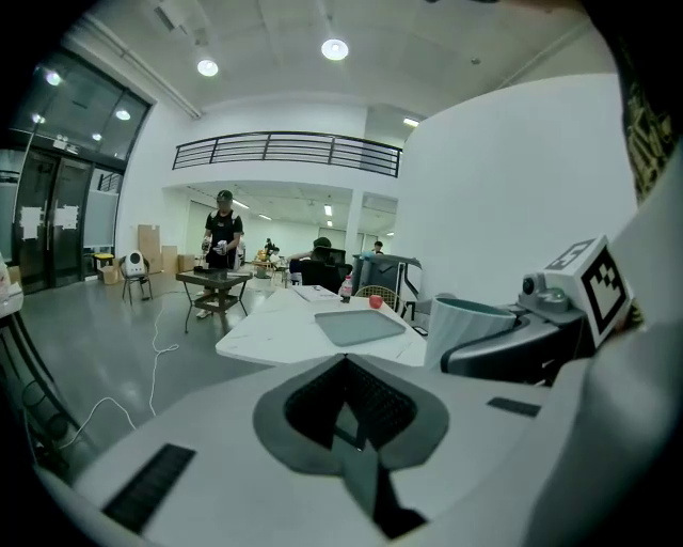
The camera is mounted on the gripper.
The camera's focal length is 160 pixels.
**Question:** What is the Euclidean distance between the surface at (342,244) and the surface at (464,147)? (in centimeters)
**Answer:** It comes to 491.1 centimeters.

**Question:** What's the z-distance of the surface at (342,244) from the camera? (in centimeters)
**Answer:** That's 595.3 centimeters.

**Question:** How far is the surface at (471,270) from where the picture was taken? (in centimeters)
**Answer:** Its depth is about 122.4 centimeters.

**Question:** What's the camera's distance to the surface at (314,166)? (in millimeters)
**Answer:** It's 3001 millimeters away.

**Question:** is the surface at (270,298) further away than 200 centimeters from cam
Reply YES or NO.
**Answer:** NO

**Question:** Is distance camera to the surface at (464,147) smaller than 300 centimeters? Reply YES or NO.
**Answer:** YES

